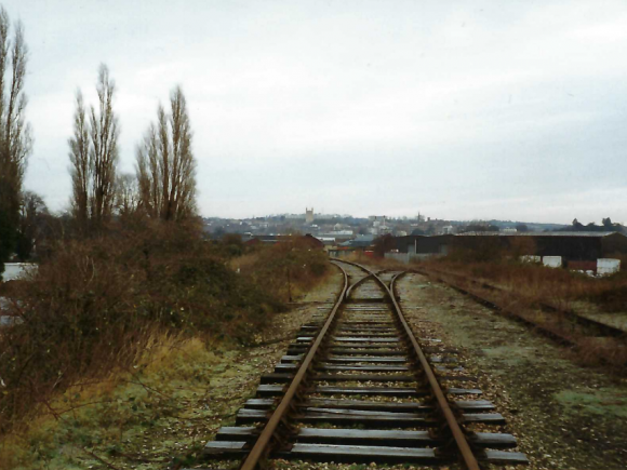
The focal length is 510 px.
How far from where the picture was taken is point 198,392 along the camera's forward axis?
6340 millimetres

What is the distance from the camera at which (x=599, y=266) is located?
3046 centimetres

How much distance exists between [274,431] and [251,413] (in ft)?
2.46

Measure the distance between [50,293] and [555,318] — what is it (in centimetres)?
1030

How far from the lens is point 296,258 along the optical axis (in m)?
26.8

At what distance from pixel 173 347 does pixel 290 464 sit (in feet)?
12.7

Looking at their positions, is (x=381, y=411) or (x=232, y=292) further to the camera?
(x=232, y=292)

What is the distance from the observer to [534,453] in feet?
13.8

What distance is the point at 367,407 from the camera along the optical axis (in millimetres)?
5235

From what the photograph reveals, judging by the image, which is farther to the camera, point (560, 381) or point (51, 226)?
point (51, 226)

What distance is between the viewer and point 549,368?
23.5ft

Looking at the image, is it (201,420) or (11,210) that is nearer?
(201,420)

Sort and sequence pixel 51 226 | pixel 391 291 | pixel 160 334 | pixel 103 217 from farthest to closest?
pixel 103 217, pixel 391 291, pixel 51 226, pixel 160 334

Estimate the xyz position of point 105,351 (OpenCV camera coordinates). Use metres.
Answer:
(-2.69, 1.51, 6.67)

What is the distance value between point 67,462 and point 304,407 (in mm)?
2200

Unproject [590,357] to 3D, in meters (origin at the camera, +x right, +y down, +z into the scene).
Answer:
(4.09, 1.80, 7.44)

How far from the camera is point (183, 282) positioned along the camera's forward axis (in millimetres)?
11063

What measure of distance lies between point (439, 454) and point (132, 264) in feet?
24.9

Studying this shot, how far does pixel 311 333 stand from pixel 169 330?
262cm

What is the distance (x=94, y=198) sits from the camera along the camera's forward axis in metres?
26.1

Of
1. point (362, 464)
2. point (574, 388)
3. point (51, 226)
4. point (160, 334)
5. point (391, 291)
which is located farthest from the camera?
point (391, 291)

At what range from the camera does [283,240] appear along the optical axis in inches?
1550

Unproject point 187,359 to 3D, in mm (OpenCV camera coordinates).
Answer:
(-1859, 1838, 7580)
